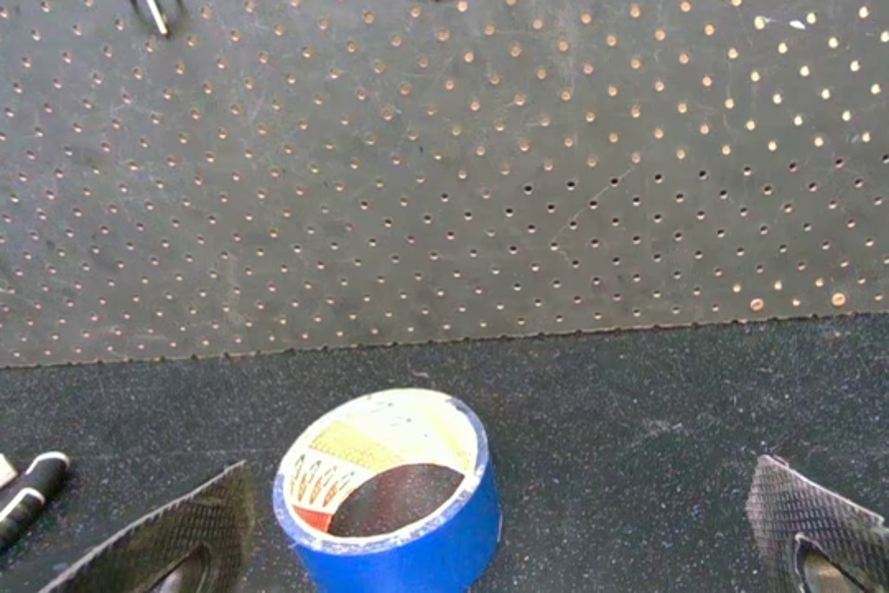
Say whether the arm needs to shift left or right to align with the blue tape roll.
Left.
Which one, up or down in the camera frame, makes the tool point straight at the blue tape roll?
Down.
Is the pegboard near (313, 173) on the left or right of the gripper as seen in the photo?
Left.
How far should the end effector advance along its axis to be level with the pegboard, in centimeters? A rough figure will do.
Approximately 25cm.
